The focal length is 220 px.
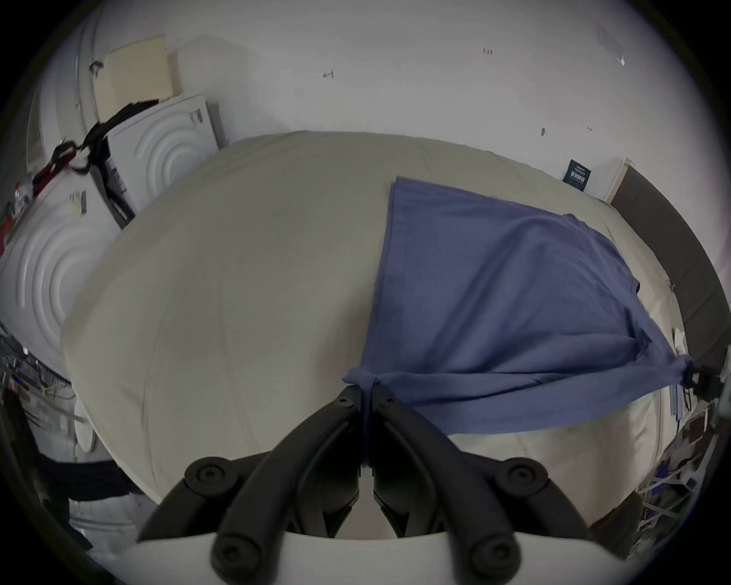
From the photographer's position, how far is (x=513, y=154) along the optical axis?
2.345 ft

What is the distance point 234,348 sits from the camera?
0.644ft

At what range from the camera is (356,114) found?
0.73 meters

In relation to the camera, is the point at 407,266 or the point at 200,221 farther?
the point at 200,221

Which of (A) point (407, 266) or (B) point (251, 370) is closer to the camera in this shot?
(B) point (251, 370)

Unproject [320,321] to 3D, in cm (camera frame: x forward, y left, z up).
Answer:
(21.9, 4.7, -2.9)

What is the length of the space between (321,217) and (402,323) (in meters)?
0.21

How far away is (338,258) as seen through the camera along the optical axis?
0.888ft

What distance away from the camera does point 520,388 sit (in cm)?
16.7

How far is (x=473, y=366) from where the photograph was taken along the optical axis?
7.32 inches

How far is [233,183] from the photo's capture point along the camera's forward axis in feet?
1.37

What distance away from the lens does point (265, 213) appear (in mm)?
332

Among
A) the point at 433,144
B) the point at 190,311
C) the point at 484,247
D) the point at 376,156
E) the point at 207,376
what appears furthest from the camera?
the point at 433,144

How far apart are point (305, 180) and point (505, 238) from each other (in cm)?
39.0

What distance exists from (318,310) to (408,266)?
118 millimetres

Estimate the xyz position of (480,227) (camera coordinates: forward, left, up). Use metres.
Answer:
(0.296, -0.177, 0.101)

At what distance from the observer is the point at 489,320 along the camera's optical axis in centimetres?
20.9

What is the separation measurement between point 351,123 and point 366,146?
380 mm

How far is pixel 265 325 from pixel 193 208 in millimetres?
383

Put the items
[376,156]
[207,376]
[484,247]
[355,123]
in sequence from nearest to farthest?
[207,376], [484,247], [376,156], [355,123]

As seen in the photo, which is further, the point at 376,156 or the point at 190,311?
the point at 376,156

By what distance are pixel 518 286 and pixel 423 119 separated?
0.87m

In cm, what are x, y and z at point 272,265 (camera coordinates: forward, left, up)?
(26.3, 12.1, 3.6)
